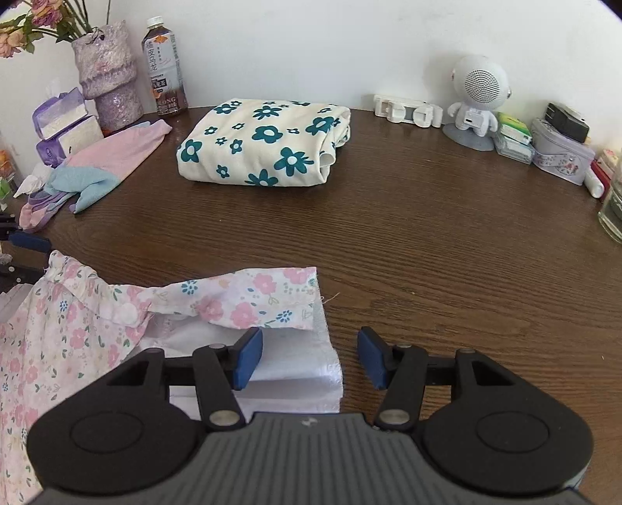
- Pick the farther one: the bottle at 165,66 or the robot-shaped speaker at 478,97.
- The bottle.
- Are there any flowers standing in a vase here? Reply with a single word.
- Yes
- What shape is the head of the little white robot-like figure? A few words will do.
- Round, like a ball
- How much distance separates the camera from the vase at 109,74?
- 36.9 centimetres.
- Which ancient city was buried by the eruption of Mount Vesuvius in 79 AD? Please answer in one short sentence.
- The Roman city of Pompeii was buried by that eruption.
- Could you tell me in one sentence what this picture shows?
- A black two-fingered gripper reaches over a dark wooden table with patterned fabrics in front and to the left, and a vase, a bottle, a small white robot-like figure and other small items along the wall.
